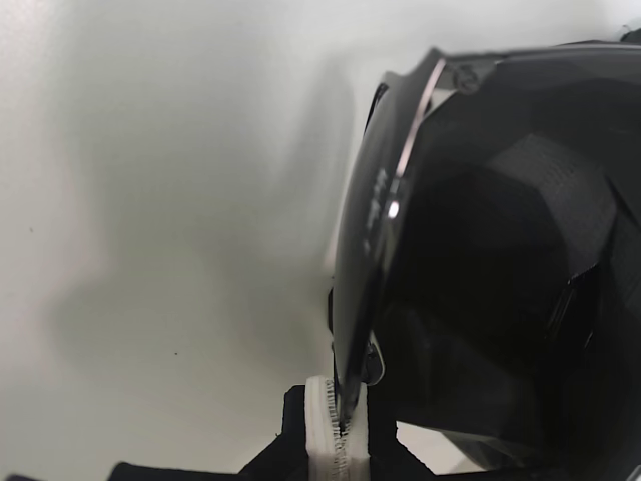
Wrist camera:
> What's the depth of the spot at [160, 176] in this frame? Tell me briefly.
5.0 in, roughly.
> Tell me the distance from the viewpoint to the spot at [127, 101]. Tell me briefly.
Maybe 4.5 in.
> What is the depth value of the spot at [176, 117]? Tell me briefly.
4.8 in from the camera.
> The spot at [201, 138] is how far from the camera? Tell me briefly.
It's about 5.0 in away.
